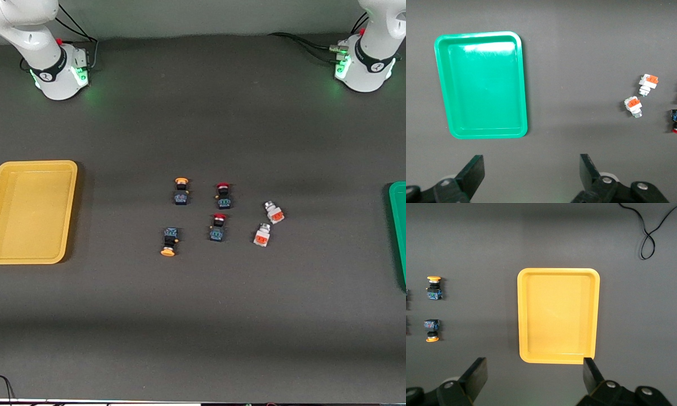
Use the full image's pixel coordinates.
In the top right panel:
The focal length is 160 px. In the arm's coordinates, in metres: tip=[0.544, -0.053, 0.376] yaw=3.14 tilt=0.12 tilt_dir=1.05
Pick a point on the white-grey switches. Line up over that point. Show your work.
White-grey switches: pixel (633, 106)
Going straight down, the gripper lands at: (546, 100)
Offset right in the image ≈ 0.270 m
Offset up in the image ≈ -0.017 m
Image right, in the arm's axes = (cos(yaw), sin(yaw)) = (cos(3.14), sin(3.14)) = (-1.000, 0.002)
Image up, in the arm's axes = (-sin(yaw), cos(yaw)) = (-0.002, -1.000)
Move = offset right · image right + offset up · image up = 0.270 · (-1.000, 0.002) + (-0.017) · (-0.002, -1.000) = (-0.270, 0.018) m
Target = tip + move = (0.544, -0.053) + (-0.270, 0.018) = (0.274, -0.035) m
Length of the move = √((-0.270)² + 0.018²) = 0.271 m
Lined up before the move (within 0.02 m)? 0.271 ≥ 0.02, so no
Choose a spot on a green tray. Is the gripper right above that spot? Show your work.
Green tray: pixel (482, 84)
Going straight down, the gripper lands at: (546, 100)
Offset right in the image ≈ -0.205 m
Offset up in the image ≈ 0.056 m
Image right, in the arm's axes = (cos(yaw), sin(yaw)) = (cos(3.14), sin(3.14)) = (-1.000, 0.002)
Image up, in the arm's axes = (-sin(yaw), cos(yaw)) = (-0.002, -1.000)
Move = offset right · image right + offset up · image up = -0.205 · (-1.000, 0.002) + 0.056 · (-0.002, -1.000) = (0.205, -0.056) m
Target = tip + move = (0.544, -0.053) + (0.205, -0.056) = (0.749, -0.109) m
Length of the move = √(0.205² + (-0.056)²) = 0.213 m
Lined up (within 0.02 m)? 0.213 ≥ 0.02, so no
